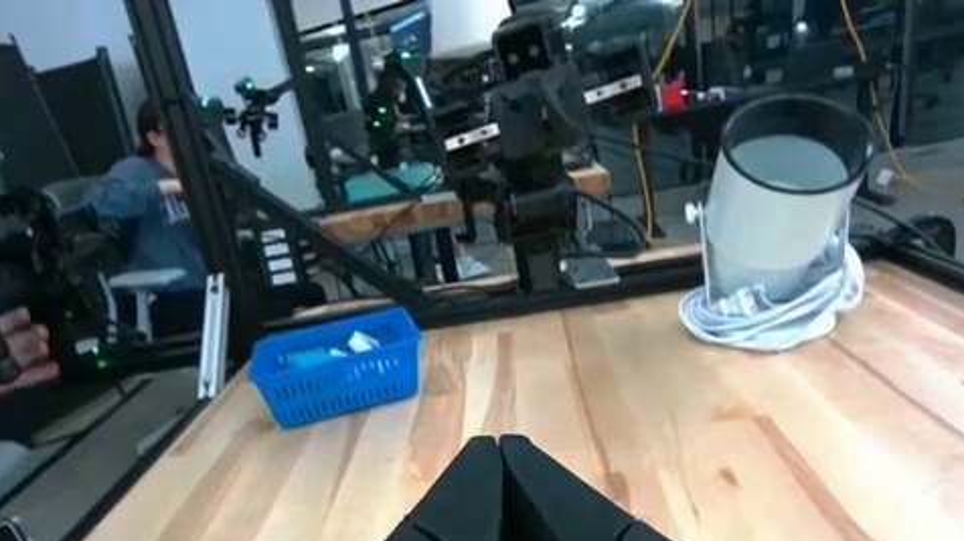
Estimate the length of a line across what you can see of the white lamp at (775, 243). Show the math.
Real size ~ 20.8 cm
Edge pixels: (766, 348), (788, 96)
Apparent size = sqrt((788 - 766)**2 + (348 - 96)**2) = 253 px
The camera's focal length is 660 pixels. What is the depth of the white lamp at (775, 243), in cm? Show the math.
Depth = focal length * real size / apparent size = 660 * 20.8 / 253 = 54.3 cm
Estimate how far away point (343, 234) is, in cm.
179.8
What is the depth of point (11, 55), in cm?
314.6
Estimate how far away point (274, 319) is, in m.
0.82
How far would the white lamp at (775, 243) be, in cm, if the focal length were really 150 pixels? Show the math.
Depth = focal length * real size / apparent size = 150 * 20.8 / 253 = 12.3 cm
